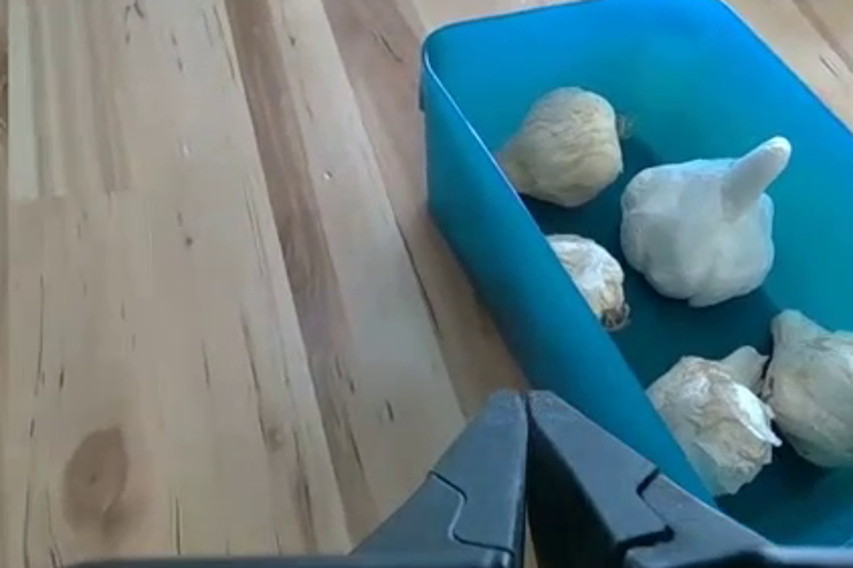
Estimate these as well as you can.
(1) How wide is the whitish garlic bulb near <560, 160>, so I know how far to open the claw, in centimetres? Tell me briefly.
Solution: Around 3.9 cm, I'd say.
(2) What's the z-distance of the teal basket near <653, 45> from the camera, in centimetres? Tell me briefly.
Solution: Somewhere near 25.6 cm.
